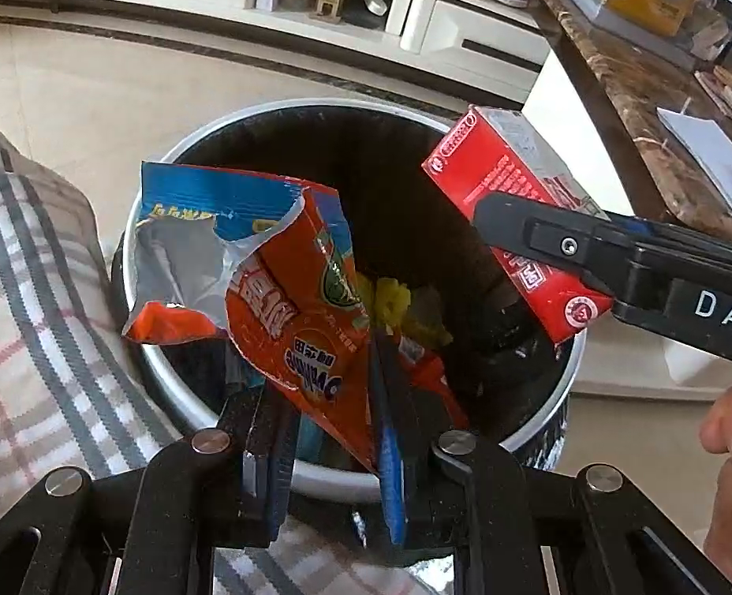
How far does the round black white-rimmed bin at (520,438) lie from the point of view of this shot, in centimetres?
16.1
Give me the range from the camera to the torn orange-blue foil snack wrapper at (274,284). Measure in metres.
0.096
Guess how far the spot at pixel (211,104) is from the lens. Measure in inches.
39.7
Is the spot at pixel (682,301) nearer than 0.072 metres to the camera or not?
no
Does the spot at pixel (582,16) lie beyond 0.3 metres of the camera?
yes
